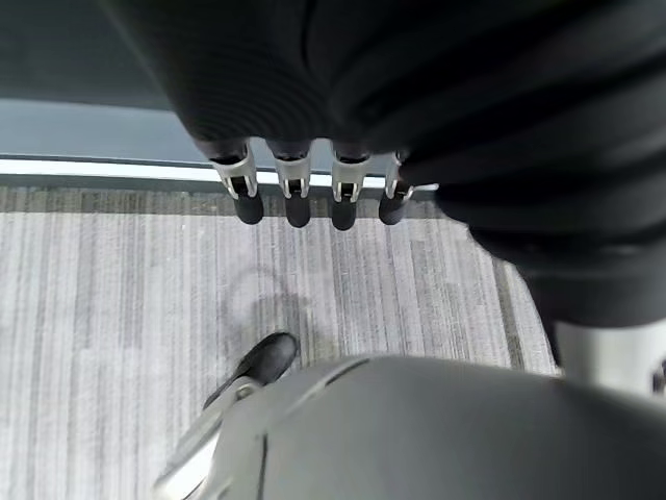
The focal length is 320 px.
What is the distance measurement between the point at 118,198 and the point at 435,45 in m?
0.609

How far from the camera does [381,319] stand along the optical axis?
0.607m

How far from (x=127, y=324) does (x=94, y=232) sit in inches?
6.01

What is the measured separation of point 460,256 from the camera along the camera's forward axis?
67.3cm

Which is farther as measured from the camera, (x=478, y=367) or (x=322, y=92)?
(x=478, y=367)

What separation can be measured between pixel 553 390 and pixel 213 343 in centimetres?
52.1

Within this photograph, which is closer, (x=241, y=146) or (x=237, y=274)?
(x=241, y=146)

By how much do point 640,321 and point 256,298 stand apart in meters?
0.522

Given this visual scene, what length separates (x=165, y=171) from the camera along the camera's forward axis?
1.654 feet

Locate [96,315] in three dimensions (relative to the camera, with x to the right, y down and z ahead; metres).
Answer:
(-0.365, 0.069, 0.489)

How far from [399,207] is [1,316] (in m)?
0.585

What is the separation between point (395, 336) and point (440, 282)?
145mm

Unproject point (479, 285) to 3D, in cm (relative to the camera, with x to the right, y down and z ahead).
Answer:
(28.6, 3.5, 67.1)

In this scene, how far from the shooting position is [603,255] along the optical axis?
7.0cm

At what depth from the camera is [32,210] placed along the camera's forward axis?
491mm

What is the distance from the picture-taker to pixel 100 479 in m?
0.459

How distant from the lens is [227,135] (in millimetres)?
94

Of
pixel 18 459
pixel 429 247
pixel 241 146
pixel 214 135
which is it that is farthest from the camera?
pixel 429 247

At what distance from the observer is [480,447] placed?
71 mm

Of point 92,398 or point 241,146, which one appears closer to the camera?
point 241,146

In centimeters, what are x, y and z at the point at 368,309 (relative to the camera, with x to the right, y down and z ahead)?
(5.3, 7.7, 60.4)

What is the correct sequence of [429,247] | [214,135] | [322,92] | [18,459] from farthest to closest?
[429,247], [18,459], [214,135], [322,92]

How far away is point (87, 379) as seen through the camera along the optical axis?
47.3cm
